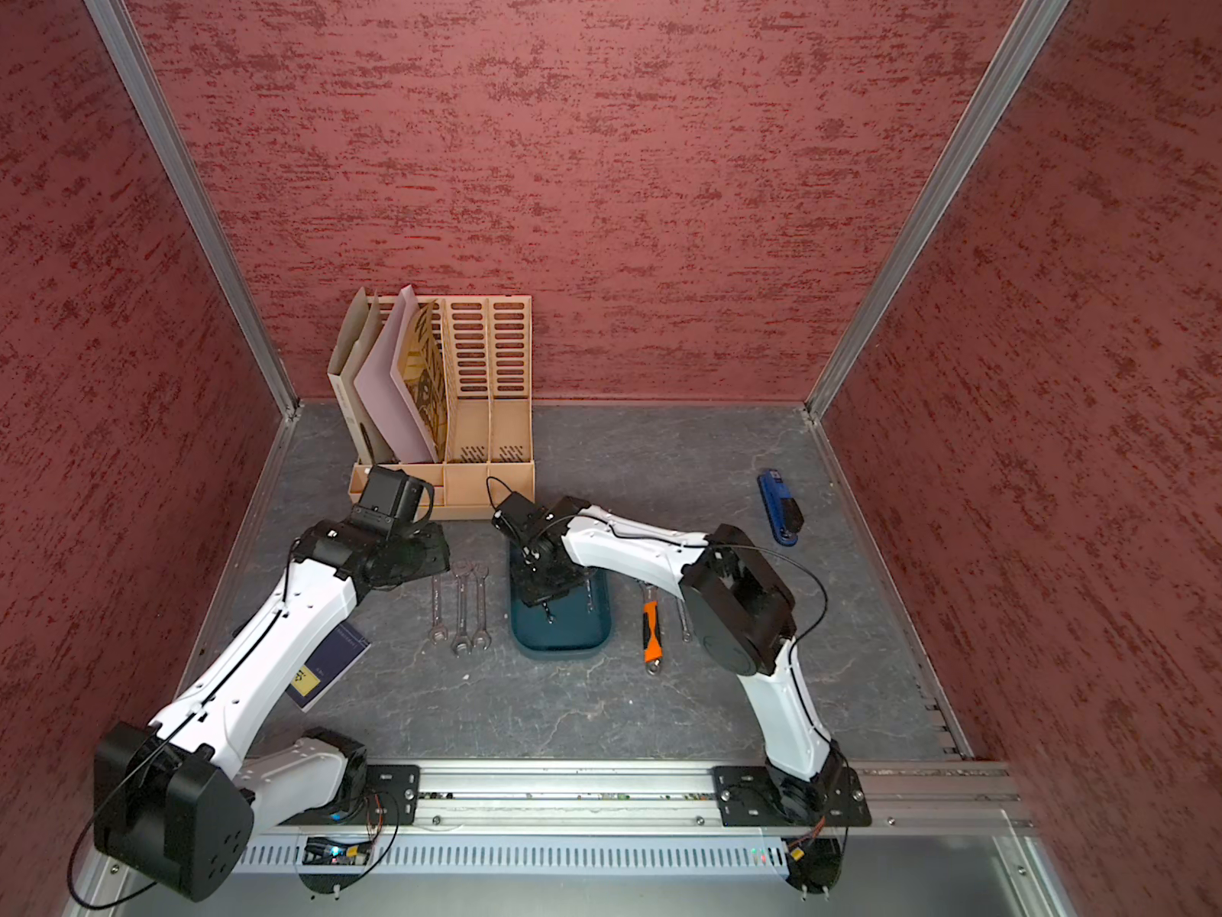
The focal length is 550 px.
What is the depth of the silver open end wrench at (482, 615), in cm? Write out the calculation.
Edge pixels: (482, 581), (482, 649)
Physical size ≈ 11.2 cm
Size in pixels = 649 - 581 = 68 px
Depth = focal length · physical size / size in pixels = 550 · 11.2 / 68 = 90.6 cm
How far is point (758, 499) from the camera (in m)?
1.08
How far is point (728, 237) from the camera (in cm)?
96.1
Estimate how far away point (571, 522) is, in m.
0.69
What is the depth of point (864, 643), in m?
0.90
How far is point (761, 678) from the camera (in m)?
0.56
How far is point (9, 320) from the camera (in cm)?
59.5
